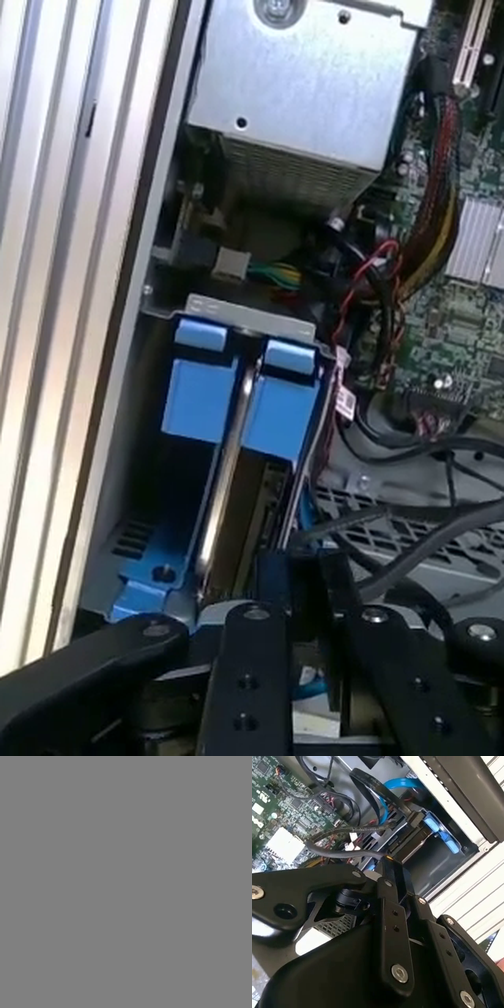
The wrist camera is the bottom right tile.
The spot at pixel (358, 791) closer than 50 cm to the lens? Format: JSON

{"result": true}

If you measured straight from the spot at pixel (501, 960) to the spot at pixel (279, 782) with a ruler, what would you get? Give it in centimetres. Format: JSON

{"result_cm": 76.0}

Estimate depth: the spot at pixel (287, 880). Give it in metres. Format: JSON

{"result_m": 0.081}

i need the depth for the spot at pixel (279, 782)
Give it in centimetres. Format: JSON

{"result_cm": 29.9}

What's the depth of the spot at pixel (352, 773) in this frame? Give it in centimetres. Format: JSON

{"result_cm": 16.6}

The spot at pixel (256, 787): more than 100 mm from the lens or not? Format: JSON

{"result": true}

